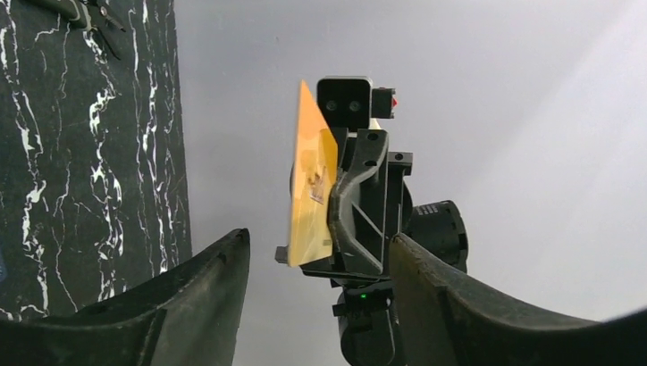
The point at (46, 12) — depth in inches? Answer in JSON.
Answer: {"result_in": 11.6}
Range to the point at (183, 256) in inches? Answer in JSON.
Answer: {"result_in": 22.6}
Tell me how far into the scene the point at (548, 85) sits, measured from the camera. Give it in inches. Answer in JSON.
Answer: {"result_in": 24.4}
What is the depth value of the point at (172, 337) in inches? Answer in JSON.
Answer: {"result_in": 2.9}
